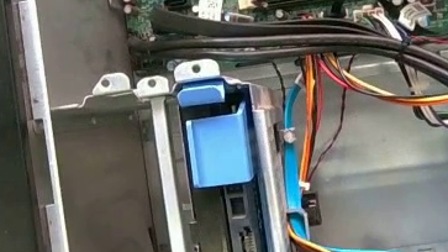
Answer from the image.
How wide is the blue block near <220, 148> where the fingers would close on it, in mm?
about 23 millimeters
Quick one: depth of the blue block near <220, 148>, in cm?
about 18.6 centimeters
